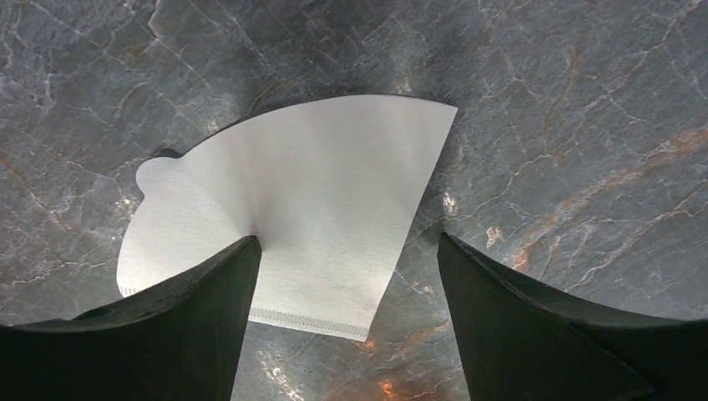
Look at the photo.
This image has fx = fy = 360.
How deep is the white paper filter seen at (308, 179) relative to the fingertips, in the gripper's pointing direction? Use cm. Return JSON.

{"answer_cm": 1.3}

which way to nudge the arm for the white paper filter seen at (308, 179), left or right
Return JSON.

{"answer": "left"}

